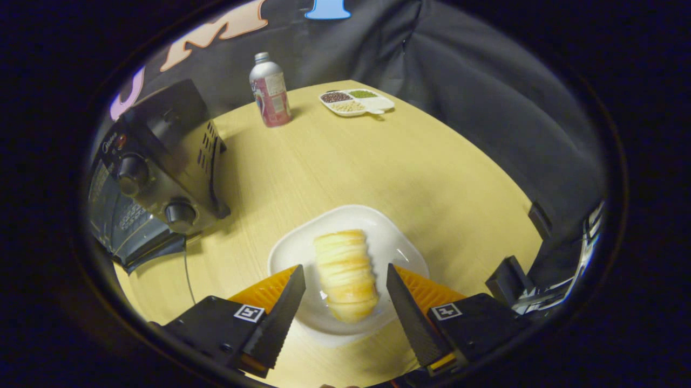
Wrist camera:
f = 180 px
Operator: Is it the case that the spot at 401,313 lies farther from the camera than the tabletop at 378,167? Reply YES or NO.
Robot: NO
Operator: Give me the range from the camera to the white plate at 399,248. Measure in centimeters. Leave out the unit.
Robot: 16.9
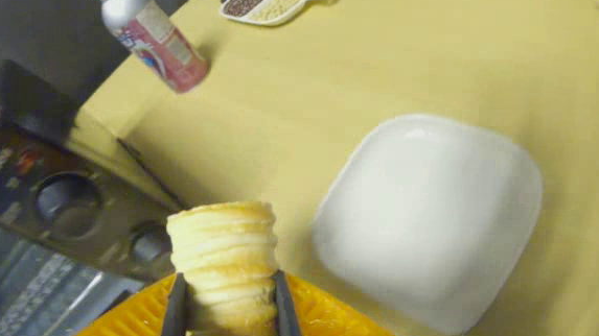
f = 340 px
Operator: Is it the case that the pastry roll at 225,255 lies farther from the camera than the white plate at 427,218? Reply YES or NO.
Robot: NO
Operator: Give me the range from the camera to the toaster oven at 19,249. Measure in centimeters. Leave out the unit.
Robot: 29.7
